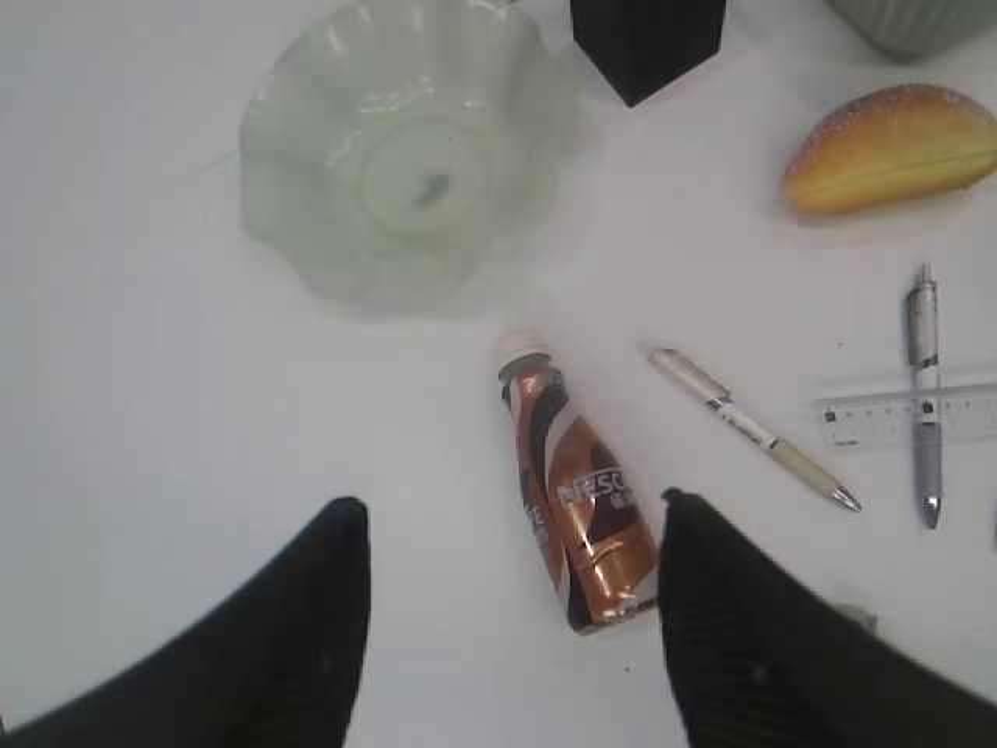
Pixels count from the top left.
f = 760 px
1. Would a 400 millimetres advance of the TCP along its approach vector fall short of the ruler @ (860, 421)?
No
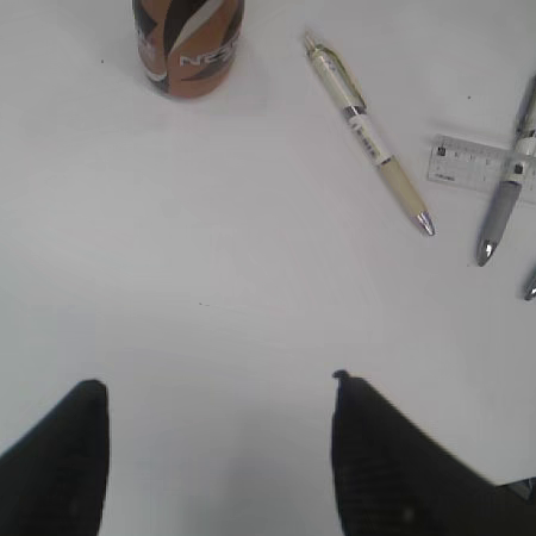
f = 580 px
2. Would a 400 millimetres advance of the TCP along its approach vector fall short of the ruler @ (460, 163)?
No
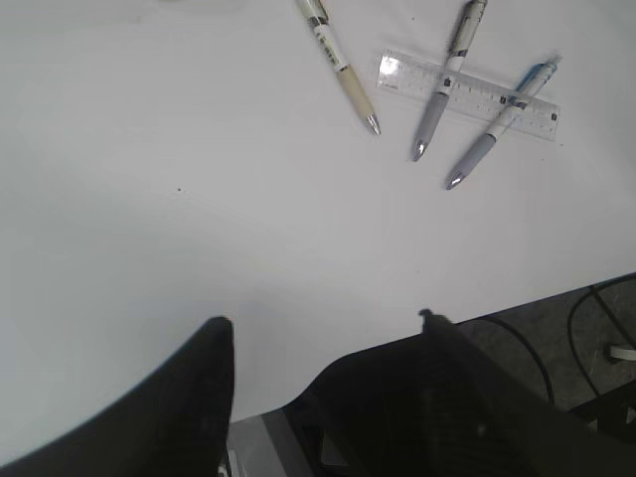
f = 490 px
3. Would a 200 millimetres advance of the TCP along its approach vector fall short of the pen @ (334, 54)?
Yes
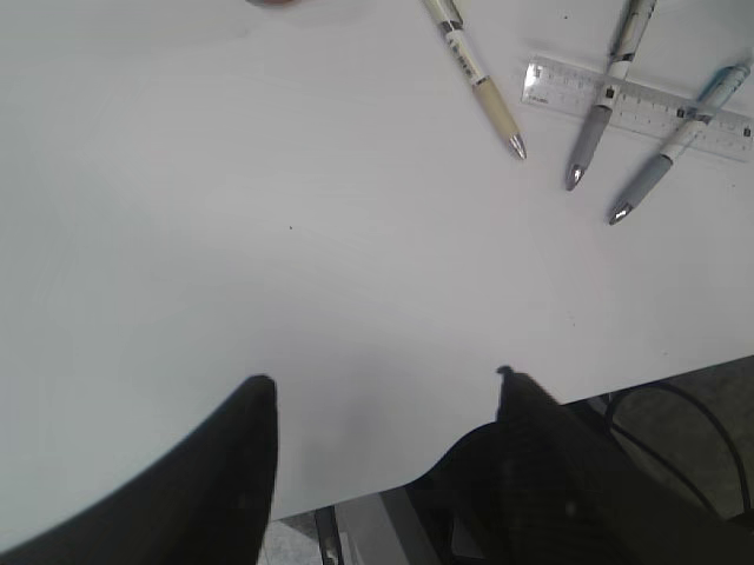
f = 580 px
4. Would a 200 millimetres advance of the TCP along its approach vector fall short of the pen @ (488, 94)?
Yes
